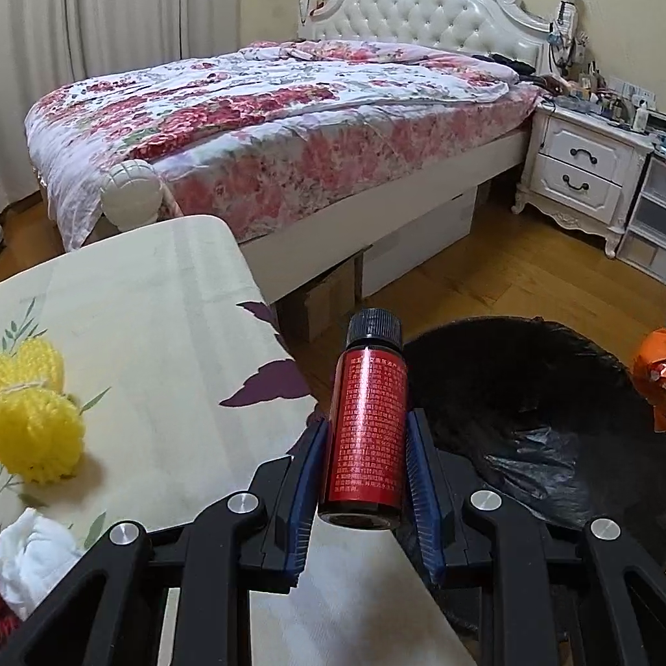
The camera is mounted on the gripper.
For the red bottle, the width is 21 millimeters.
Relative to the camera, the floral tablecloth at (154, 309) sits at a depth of 241 millimeters.
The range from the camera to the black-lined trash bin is 371 millimeters.
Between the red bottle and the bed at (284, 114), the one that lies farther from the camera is the bed.
